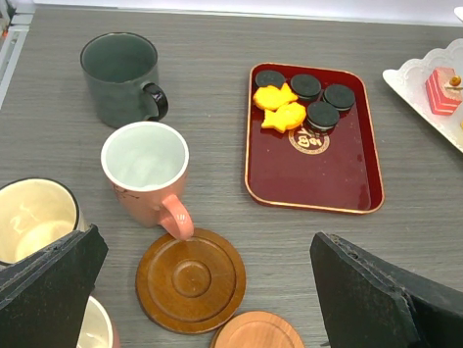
### Euclidean distance to the gripper's fingertips: which is larger, that of the dark red tray seen at 305,169 or that of the pink mug seen at 145,156? Name the object.
dark red tray

### Which is farther from the fingertips of the gripper in this image, the dark green mug seen at 118,61 or the cream mug seen at 29,213?
dark green mug

